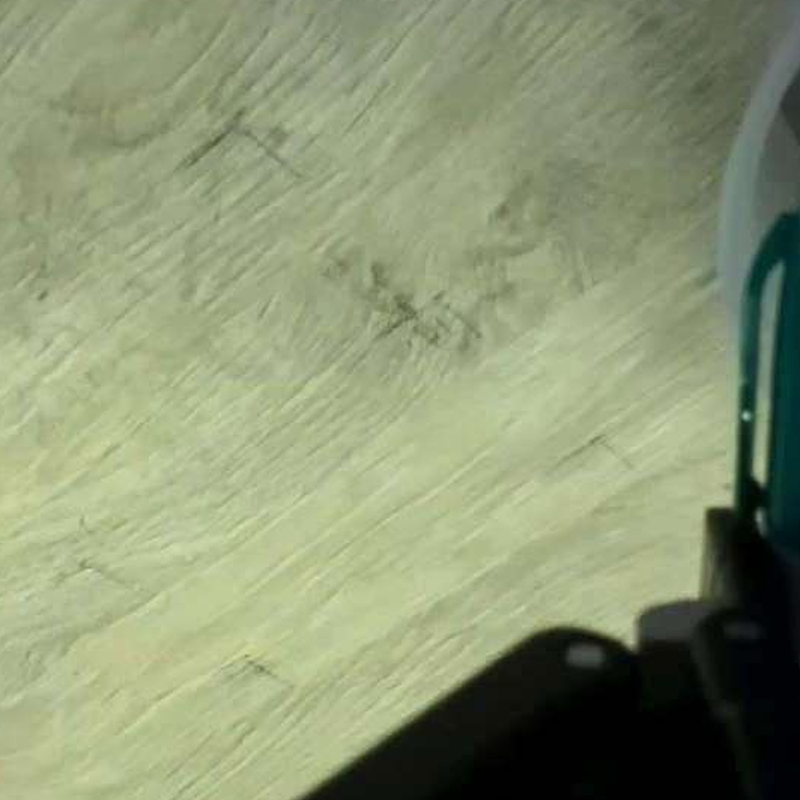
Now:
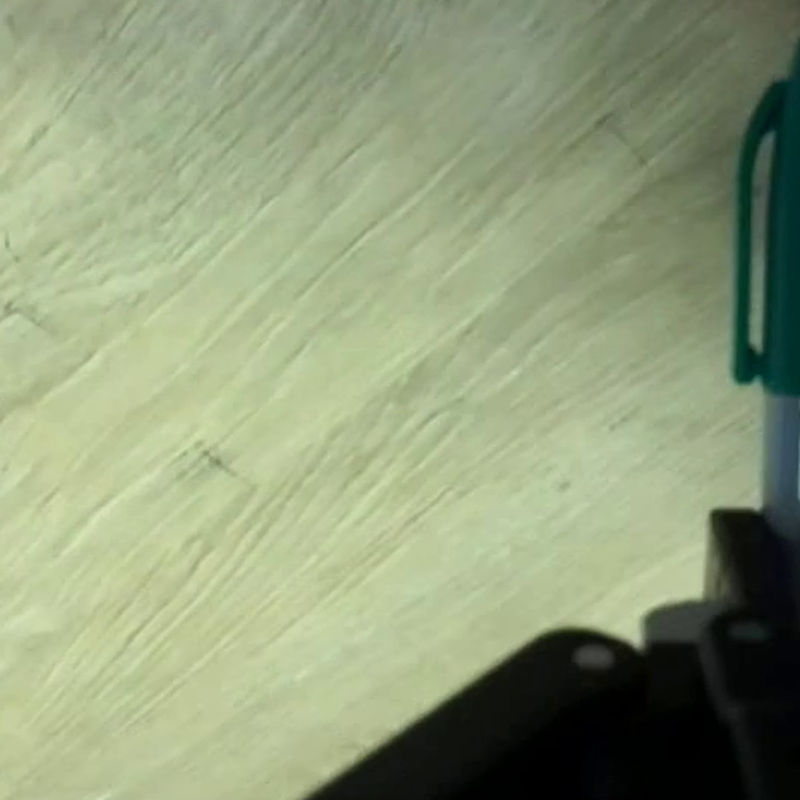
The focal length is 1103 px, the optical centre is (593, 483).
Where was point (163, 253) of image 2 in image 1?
[216, 528]
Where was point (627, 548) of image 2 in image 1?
hidden
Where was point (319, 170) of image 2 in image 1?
[351, 472]
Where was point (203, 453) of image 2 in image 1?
[249, 662]
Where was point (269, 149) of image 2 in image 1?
[309, 458]
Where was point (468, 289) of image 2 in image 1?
[480, 552]
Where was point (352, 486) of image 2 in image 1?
[378, 685]
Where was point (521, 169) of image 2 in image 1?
[526, 471]
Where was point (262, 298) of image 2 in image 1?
[301, 558]
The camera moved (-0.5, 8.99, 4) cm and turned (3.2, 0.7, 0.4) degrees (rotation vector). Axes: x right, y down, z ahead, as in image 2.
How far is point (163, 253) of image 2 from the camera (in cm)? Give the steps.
Match in image 1: (216, 528)
Lens distortion: small
Corrected for the turn = (216, 528) rotated by (-3.2, -0.7, -0.4) degrees = (200, 593)
Parallax in y = 593 − 253 = 340 px
Pixels from centre = 593 − 483 = 110 px
Depth = (focal length × move down − pixels from centre × move ahead) / parallax = (1103 × 8.99 − 110 × 4) / 340 = (9915.97 − 440) / 340 = 9475.97 / 340 = 27.9 cm
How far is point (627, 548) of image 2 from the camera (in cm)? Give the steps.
Match in image 1: hidden, so can't triangulate
Estimated depth ≈ 35.1 cm
